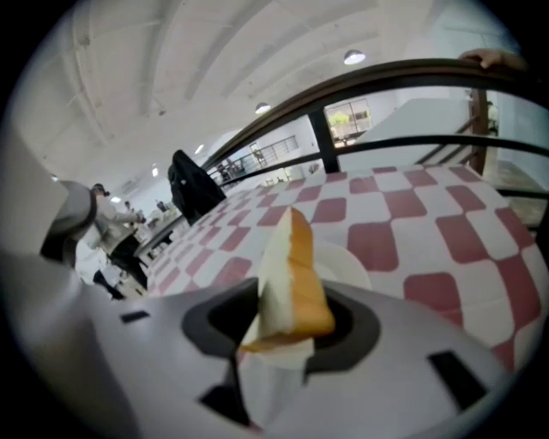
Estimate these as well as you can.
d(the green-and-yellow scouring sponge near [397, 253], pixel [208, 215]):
Not in frame.
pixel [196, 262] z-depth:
27.2 centimetres.
